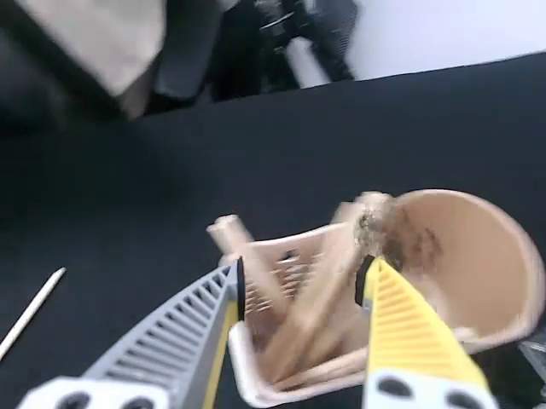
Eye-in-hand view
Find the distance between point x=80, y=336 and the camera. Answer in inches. 12.8 in
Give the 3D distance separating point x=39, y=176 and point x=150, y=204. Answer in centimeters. 11.0 cm
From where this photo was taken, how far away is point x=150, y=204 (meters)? 0.373 m
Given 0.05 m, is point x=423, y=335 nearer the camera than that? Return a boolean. false
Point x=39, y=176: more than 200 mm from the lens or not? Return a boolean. true
